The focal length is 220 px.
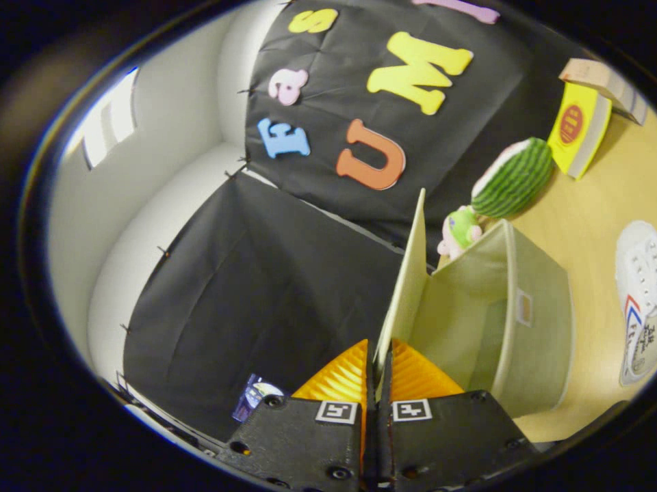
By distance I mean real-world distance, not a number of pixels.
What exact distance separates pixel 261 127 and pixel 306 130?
294 millimetres

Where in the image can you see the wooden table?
[624, 184]

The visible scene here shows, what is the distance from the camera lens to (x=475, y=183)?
639mm

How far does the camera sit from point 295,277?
1052 mm

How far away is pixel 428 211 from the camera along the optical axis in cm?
85.7

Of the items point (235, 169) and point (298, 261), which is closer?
point (298, 261)

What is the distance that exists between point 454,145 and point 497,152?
15.8 cm

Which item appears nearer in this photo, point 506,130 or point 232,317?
point 506,130

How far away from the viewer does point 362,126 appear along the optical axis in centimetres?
71.9

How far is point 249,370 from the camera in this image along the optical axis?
2.738 ft

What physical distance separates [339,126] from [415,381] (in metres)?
0.928

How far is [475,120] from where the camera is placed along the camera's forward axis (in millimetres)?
471

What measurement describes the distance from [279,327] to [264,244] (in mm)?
462

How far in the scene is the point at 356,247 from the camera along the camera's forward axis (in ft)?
3.719

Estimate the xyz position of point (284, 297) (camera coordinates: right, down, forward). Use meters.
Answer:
(-0.217, 0.275, 1.008)

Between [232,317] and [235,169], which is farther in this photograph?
[235,169]

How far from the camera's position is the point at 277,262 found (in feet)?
3.489

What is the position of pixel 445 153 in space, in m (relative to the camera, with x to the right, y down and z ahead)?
(0.390, -0.381, 0.626)
